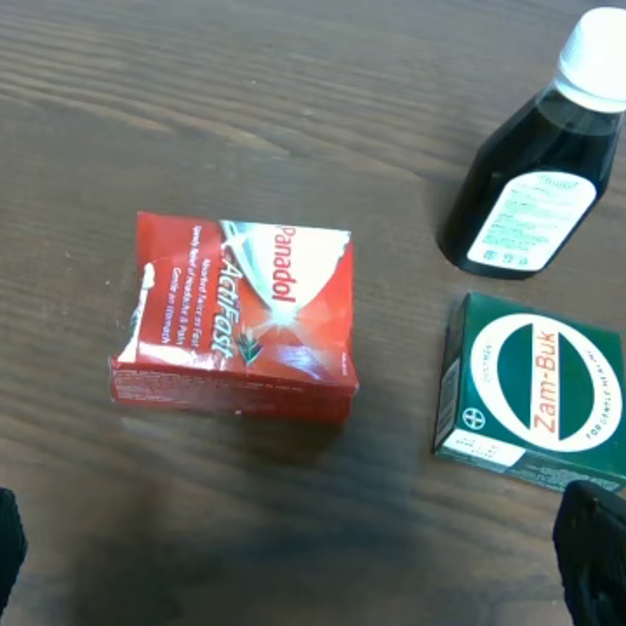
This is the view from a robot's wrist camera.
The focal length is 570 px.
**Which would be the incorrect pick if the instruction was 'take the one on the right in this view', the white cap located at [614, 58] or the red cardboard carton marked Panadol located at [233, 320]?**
the red cardboard carton marked Panadol

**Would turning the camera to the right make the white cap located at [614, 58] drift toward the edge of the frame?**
no

